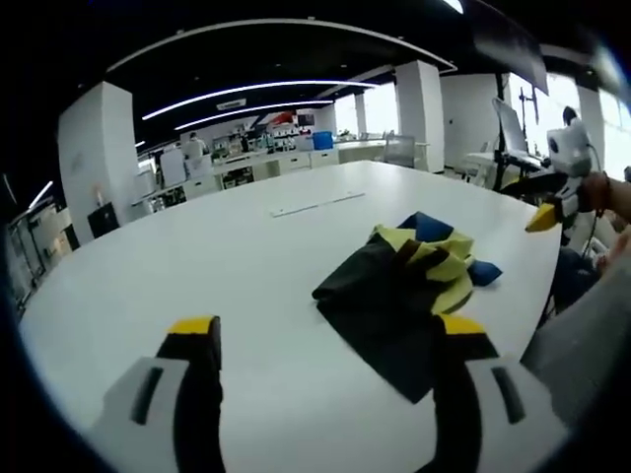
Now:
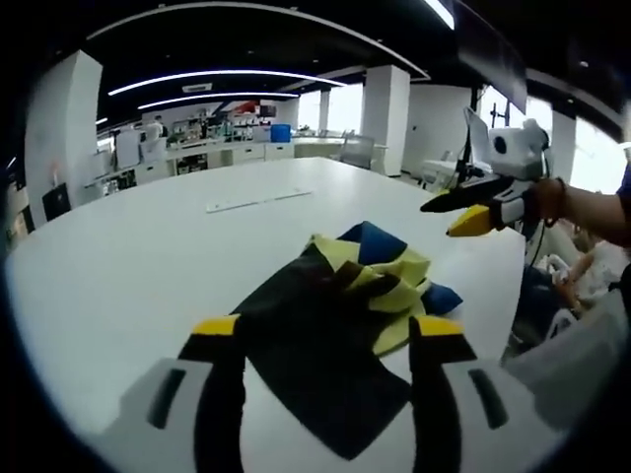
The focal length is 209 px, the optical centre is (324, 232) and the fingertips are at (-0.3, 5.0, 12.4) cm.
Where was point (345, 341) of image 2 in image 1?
[409, 305]
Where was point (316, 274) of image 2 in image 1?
[382, 256]
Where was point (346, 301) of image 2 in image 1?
[408, 273]
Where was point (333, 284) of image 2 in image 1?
[397, 259]
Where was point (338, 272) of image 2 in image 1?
[399, 251]
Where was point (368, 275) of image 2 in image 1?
[425, 249]
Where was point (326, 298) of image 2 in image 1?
[392, 272]
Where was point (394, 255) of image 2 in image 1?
[444, 236]
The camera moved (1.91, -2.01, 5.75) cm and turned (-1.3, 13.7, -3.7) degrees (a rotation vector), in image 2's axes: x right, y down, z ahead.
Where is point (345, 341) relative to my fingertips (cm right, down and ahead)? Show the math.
In image 1: (409, 305)
Lens distortion: small
Corrected for the turn = (409, 305) rotated by (1.3, -13.7, 3.7) degrees = (350, 299)
Disparity in y = 299 - 341 = -42 px
Pixels from centre = 299 - 232 = 67 px
Depth = (focal length * move down - pixels from centre * move ahead) / disparity = (209 * (-2.01) - 67 * 5.75) / (-42) = (-420.09 - 385.25) / (-42) = -805.34 / (-42) = 19.2 cm
Right of the camera ~ 2.1 cm
Down from the camera ~ 11.2 cm
Offset = (right, down, depth) - fingertips = (2.1, 11.2, 19.2) - (-0.3, 5.0, 12.4) = (2.4, 6.2, 6.8) cm
Between the fingers? no
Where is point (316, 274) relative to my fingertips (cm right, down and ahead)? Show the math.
In image 1: (382, 256)
Lens distortion: small
Corrected for the turn = (382, 256) rotated by (1.3, -13.7, 3.7) degrees = (329, 252)
Disparity in y = 252 - 274 = -22 px
Pixels from centre = 252 - 232 = 20 px
Depth = (focal length * move down - pixels from centre * move ahead) / disparity = (209 * (-2.01) - 20 * 5.75) / (-22) = (-420.09 - 115) / (-22) = -535.09 / (-22) = 24.3 cm
Right of the camera = (x - centre x) * depth / focal length = (316 - 324) * 24.3 / 209 = -0.9 cm
Down from the camera = (y - centre y) * depth / focal length = (274 - 232) * 24.3 / 209 = 4.9 cm
Offset = (right, down, depth) - fingertips = (-0.9, 4.9, 24.3) - (-0.3, 5.0, 12.4) = (-0.6, -0.1, 11.9) cm
Between the fingers? no
